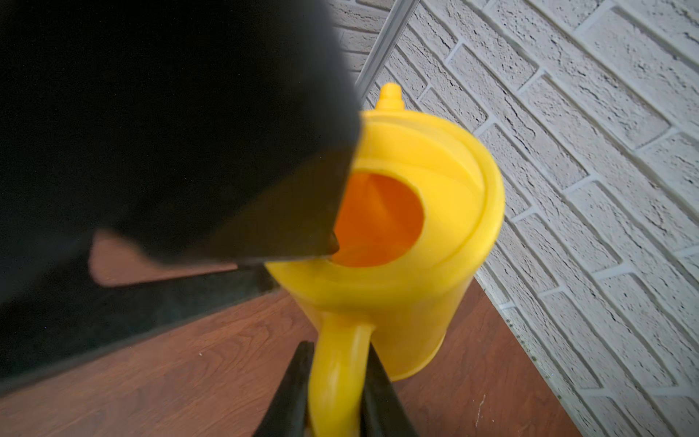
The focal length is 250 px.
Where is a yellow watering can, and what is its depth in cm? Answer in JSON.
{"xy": [447, 214], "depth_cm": 7.7}
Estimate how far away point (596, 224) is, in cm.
40.2
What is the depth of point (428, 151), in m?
0.089
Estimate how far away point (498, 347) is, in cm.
47.1
